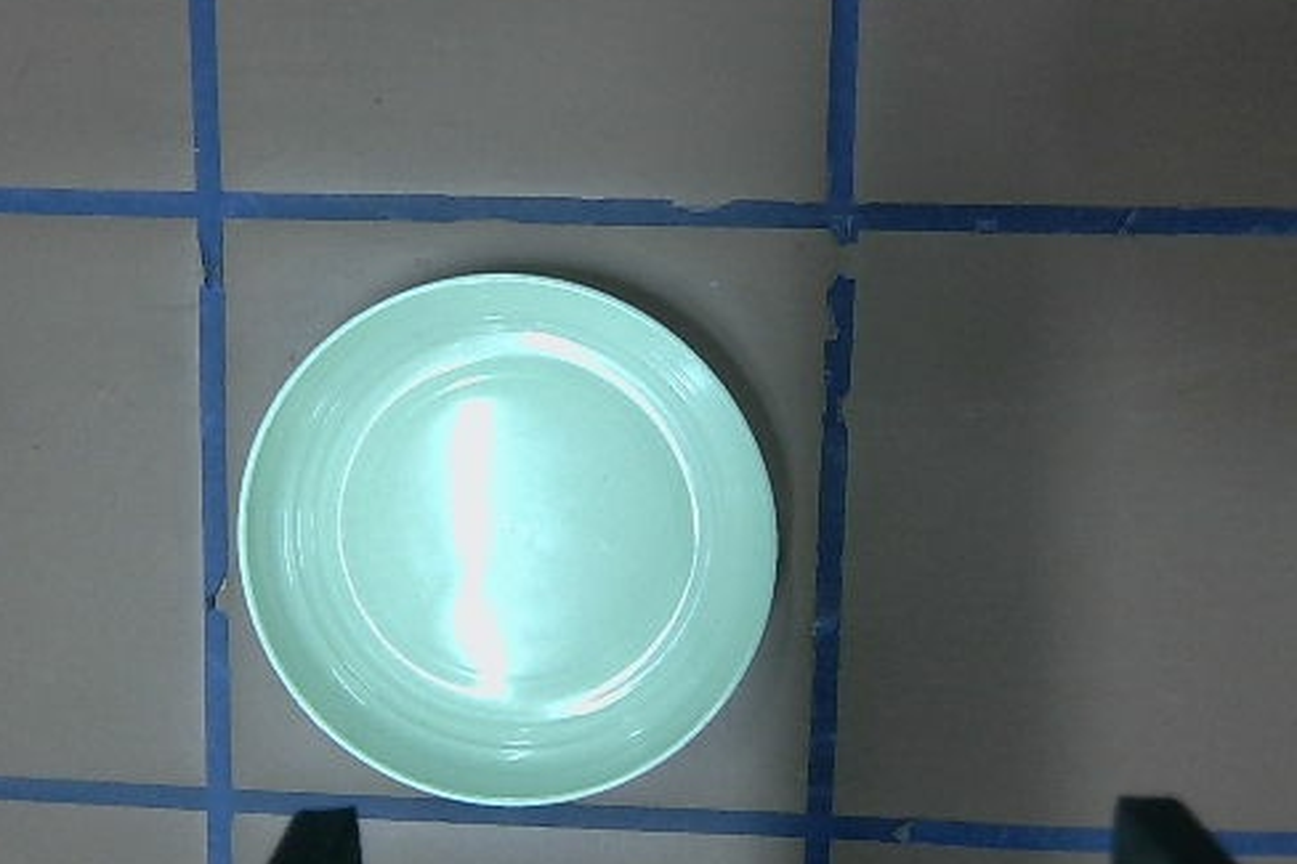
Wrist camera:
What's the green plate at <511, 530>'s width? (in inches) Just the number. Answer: 8.2
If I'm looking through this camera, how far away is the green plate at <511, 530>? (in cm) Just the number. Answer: 48.1
